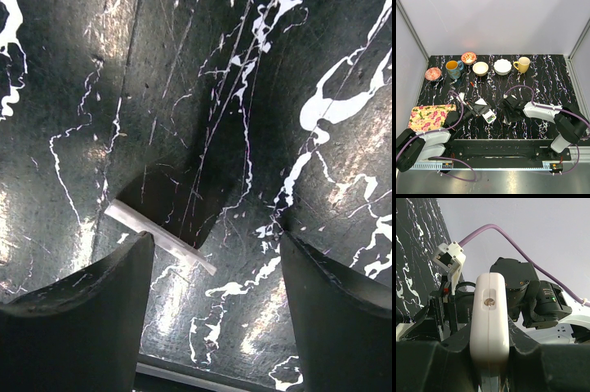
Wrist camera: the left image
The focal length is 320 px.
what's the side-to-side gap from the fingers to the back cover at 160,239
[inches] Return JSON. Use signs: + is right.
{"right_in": -1.1}
